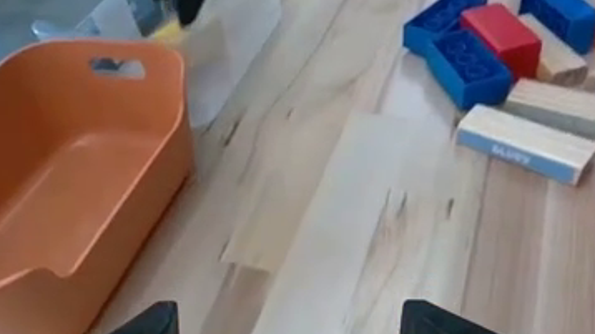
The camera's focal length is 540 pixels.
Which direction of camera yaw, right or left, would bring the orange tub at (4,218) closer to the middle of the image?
Left
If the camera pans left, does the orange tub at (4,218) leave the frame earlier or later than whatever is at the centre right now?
Later
